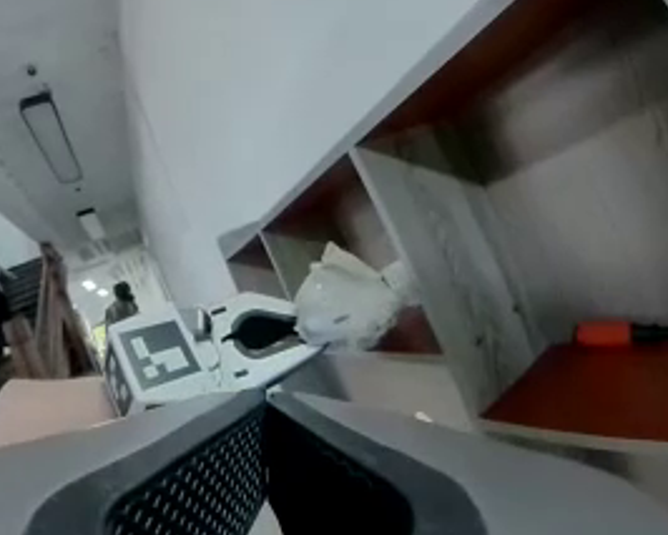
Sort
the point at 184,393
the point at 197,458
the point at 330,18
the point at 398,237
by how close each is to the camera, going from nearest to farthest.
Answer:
the point at 197,458
the point at 184,393
the point at 398,237
the point at 330,18

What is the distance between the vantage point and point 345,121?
55.5 cm

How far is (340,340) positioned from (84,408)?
238 millimetres

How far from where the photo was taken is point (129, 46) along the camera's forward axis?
171.5 cm

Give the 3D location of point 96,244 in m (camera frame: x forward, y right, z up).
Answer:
(4.802, -3.382, 0.229)

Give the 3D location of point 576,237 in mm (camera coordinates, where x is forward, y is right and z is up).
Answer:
(331, 224, 21)

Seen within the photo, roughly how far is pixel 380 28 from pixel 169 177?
6.037 feet

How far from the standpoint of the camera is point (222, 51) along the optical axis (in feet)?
2.641

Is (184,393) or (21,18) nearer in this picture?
(184,393)

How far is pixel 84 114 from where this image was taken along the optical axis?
243.2 cm

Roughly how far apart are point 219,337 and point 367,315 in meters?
0.135

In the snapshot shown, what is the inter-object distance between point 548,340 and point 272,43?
0.638 metres

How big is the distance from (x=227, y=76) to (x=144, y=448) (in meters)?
0.944

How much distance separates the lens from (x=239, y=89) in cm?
80.6

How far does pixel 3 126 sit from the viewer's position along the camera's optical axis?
2.027 m

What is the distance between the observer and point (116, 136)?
3011 mm

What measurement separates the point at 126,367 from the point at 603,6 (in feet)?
1.457

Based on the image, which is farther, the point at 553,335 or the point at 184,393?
the point at 553,335

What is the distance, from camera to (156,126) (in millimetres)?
1774

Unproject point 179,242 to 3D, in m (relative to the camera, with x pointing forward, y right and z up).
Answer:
(2.340, -1.001, 0.145)

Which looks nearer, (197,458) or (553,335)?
(197,458)

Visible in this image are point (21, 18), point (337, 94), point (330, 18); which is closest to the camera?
point (330, 18)

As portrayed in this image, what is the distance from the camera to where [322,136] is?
0.619 m
